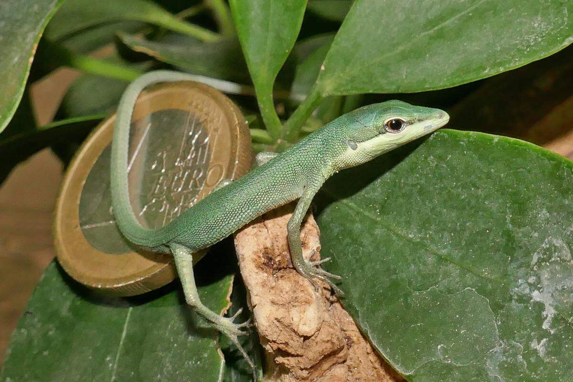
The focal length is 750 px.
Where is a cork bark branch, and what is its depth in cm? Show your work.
Position in the image: (300, 310)
Endpoints: (249, 224), (343, 381)
Size in the image = sqrt((343 - 249)^2 + (381 - 224)^2) = 183 px
Real size ≈ 1.6 cm
Distance = focal length * real size / size in the image = 750 * 1.6 / 183 = 6.6 cm
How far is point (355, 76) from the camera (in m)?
0.07
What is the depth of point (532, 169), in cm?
6.1
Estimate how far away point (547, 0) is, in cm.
6.2
